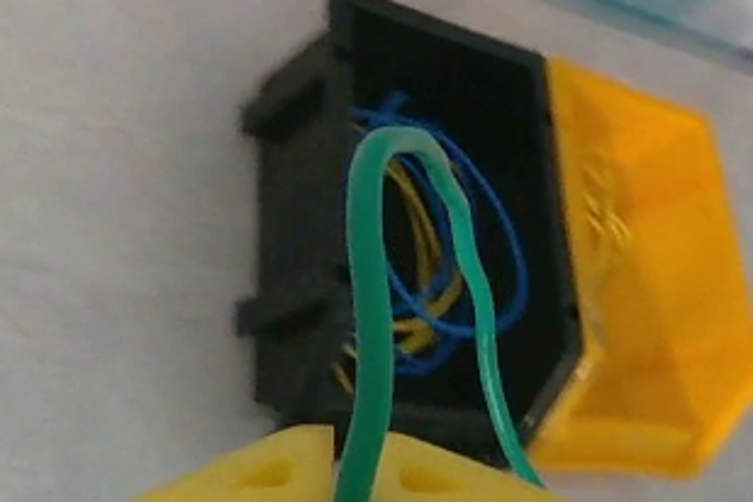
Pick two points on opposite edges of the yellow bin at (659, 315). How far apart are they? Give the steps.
Real size ≈ 18.2 cm
Edge pixels: (645, 473), (662, 101)
Apparent size = √((662 - 645)² + (473 - 101)²) = 372 px
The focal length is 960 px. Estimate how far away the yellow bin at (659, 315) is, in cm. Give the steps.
Depth = focal length · real size / apparent size = 960 · 18.2 / 372 = 47.0 cm
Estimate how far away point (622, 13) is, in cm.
67.5
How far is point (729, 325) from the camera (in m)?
0.463
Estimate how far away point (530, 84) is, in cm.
43.5
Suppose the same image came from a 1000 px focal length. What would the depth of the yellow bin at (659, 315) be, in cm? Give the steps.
Depth = focal length · real size / apparent size = 1000 · 18.2 / 372 = 48.9 cm
